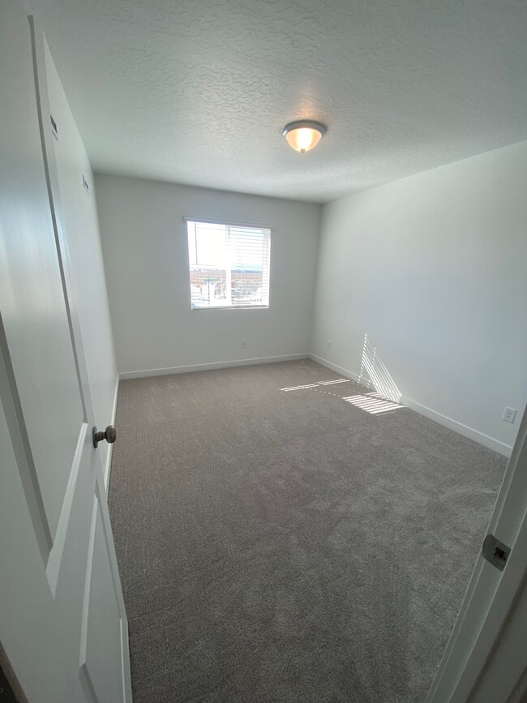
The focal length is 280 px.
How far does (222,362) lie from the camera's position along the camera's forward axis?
4195 millimetres

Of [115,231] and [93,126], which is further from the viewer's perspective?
[115,231]

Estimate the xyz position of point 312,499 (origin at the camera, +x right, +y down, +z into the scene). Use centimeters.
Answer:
(32, 97, 184)

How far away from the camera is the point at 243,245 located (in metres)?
3.87

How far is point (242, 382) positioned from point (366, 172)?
2.73 metres

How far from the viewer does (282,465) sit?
7.04ft

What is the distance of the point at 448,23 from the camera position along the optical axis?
1.12 metres

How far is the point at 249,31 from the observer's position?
119 centimetres

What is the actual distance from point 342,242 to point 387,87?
2.38 metres

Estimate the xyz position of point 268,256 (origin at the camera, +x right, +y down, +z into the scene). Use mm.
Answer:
(77, -1384, 4078)

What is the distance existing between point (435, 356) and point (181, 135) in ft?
9.77

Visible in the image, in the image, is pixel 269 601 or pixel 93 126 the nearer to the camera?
pixel 269 601

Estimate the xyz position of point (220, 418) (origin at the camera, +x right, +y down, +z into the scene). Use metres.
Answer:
(-0.43, 0.67, 2.80)

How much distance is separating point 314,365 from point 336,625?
11.3ft

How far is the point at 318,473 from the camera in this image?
208 cm

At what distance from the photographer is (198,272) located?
372 centimetres

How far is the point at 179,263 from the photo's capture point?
359cm

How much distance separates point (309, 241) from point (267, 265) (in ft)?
2.50

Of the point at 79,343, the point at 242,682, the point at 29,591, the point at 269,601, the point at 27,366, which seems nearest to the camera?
the point at 29,591

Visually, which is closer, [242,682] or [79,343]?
[79,343]

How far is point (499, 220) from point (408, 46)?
5.38ft

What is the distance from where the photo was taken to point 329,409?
3055mm

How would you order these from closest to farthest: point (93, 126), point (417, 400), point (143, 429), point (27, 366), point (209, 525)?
point (27, 366)
point (209, 525)
point (93, 126)
point (143, 429)
point (417, 400)
